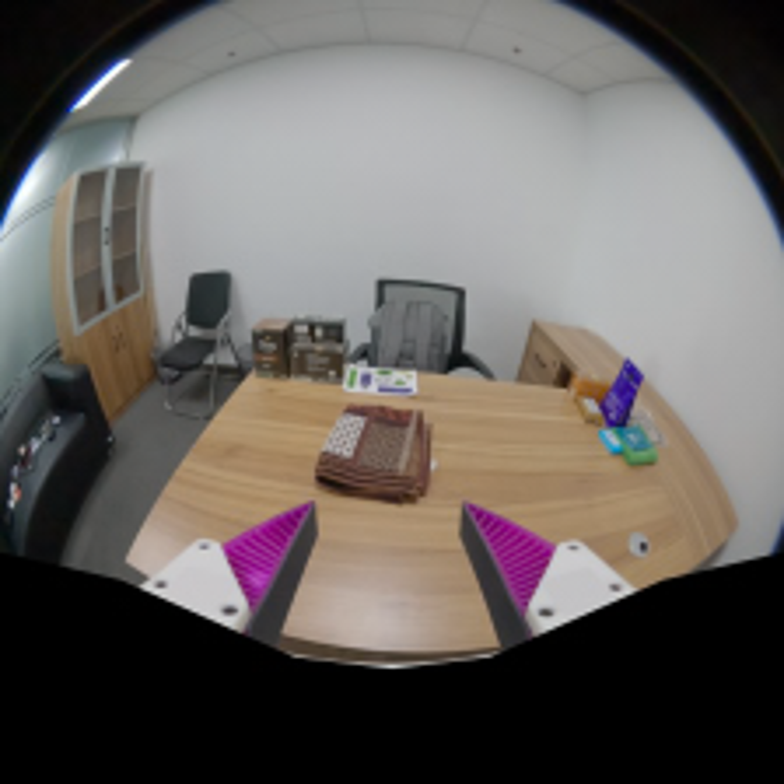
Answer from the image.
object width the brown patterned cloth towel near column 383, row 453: 20.2 cm
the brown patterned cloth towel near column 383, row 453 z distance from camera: 54.1 cm
